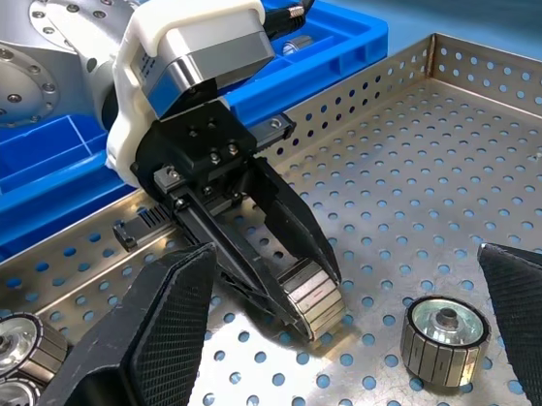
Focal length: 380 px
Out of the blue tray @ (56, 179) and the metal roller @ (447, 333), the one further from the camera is the blue tray.
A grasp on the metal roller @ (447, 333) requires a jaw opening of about 33 mm.
